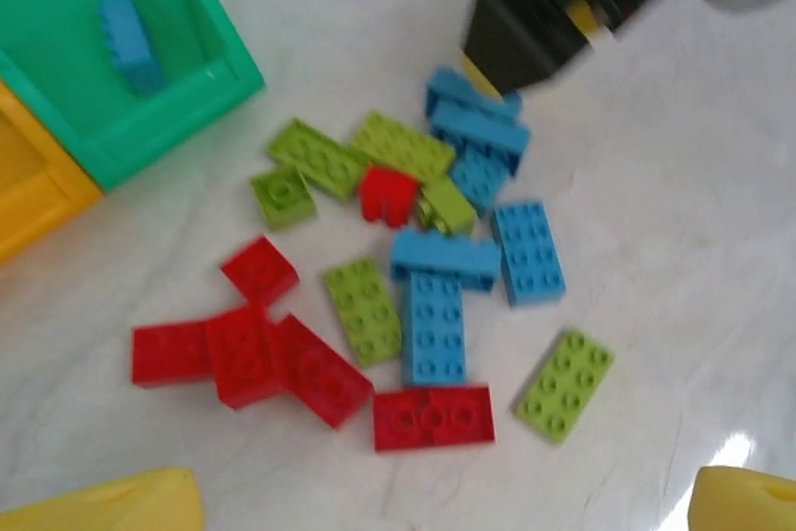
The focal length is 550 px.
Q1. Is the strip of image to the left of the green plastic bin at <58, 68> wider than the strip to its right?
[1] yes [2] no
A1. 2

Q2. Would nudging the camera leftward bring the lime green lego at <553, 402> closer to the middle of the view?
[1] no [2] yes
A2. 1

